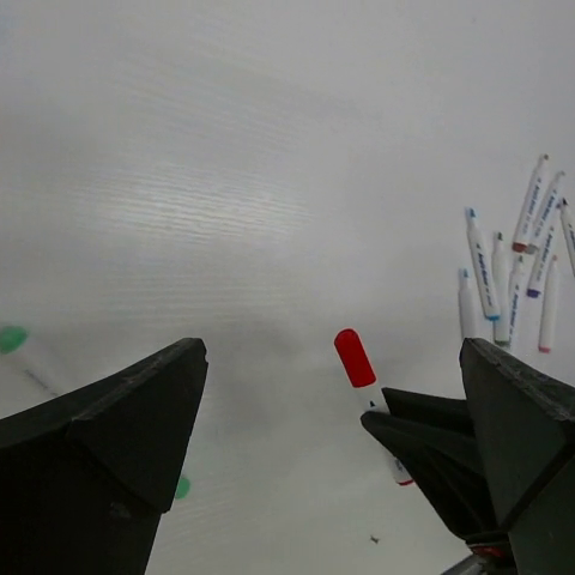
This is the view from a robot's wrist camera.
Query: Measure how far the red cap at (349,344) is from the gripper's fingertips. In cm, please. A rough figure will do.
Result: around 8 cm
